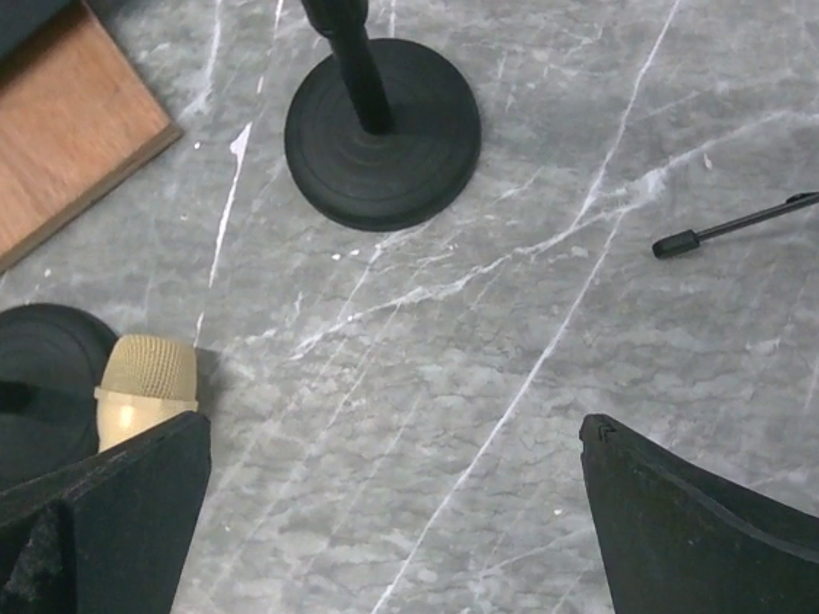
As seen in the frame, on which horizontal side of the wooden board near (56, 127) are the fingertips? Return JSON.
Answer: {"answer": "right"}
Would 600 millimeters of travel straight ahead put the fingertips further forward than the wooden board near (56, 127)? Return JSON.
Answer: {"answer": true}
